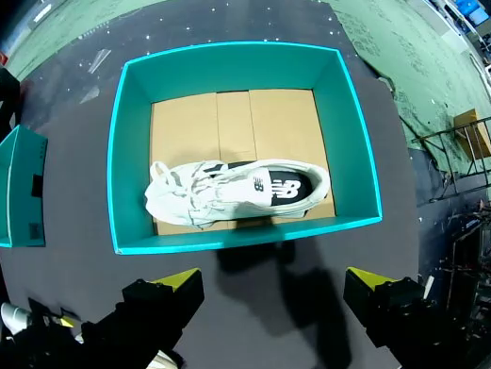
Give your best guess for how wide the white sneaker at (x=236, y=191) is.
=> 74 mm.
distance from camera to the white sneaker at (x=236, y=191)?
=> 262 mm.
